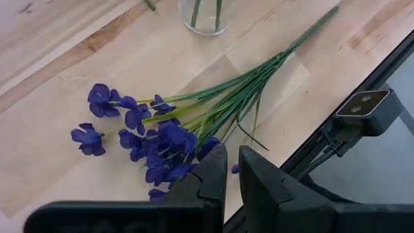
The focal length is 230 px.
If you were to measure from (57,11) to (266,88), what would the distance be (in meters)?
0.220

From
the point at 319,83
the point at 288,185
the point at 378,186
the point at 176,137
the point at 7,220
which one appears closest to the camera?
the point at 288,185

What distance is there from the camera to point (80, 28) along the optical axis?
0.720 ft

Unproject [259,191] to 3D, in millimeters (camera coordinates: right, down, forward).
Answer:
(17, 25, 75)

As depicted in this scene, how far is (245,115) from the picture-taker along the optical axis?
243 mm

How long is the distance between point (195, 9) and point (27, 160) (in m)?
0.214

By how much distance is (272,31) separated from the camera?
25.9cm

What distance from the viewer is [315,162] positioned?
0.236 metres

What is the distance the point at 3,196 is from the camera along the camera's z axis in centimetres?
19.8

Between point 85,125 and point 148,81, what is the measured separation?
0.227 ft

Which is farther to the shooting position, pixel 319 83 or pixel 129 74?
pixel 319 83

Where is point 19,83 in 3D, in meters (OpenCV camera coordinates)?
(-0.166, -0.029, 0.207)

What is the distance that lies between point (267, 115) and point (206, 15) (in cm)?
12.8

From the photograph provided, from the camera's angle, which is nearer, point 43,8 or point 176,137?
point 176,137

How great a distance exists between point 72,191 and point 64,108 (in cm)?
7.5

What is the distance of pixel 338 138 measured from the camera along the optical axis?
238 mm

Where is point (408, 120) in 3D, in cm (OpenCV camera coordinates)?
(120.2, 2.3, 131.5)

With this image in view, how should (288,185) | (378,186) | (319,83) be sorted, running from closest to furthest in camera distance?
1. (288,185)
2. (319,83)
3. (378,186)

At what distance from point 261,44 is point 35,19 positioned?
223 millimetres

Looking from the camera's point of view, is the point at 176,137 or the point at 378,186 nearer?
the point at 176,137

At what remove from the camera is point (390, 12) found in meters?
0.296

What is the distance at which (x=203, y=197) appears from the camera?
0.198ft

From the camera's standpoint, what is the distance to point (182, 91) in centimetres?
23.4
